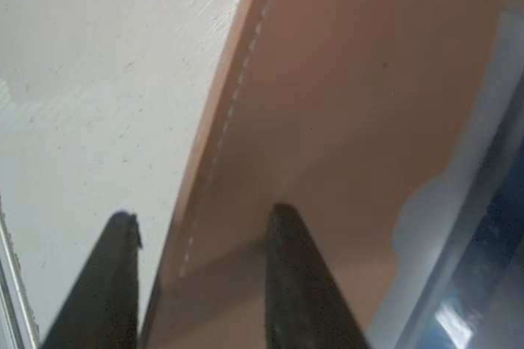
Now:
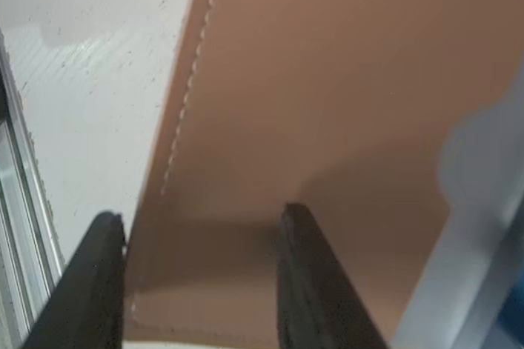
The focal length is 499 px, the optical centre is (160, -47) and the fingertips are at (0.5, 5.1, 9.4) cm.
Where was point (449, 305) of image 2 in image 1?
[389, 330]
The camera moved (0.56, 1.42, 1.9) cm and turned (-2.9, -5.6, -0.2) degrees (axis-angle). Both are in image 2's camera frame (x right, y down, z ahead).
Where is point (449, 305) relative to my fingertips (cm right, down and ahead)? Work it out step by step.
In image 1: (389, 330)
Lens distortion: small
With the camera's turn undone = (389, 330) rotated by (2.9, 5.6, 0.2) degrees = (440, 310)
Disparity in x = 440 − 449 = -9 px, too small to triangulate
Depth by eye ≈ 10.2 cm
Right of the camera ≈ 5.9 cm
Down from the camera ≈ 6.7 cm
From the fingertips = (right, down, depth) − fingertips = (5.9, 6.7, 10.2) − (0.5, 5.1, 9.4) = (5.4, 1.6, 0.8) cm
Is that point where the fingertips would close? no
